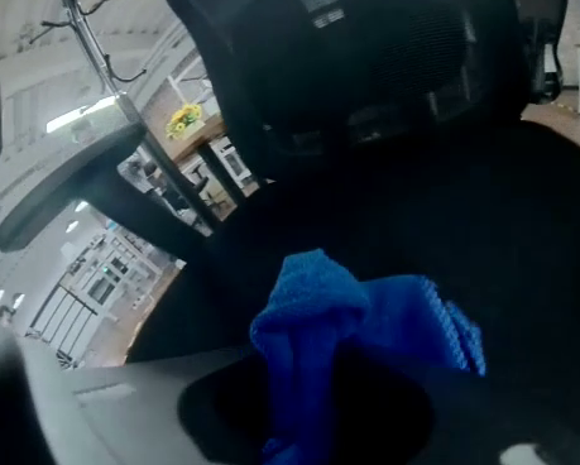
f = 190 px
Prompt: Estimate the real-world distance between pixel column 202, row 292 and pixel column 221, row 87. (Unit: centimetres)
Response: 31.1 centimeters

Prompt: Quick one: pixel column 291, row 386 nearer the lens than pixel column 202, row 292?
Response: yes

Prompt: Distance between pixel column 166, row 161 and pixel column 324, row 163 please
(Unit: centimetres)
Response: 50.8 centimeters

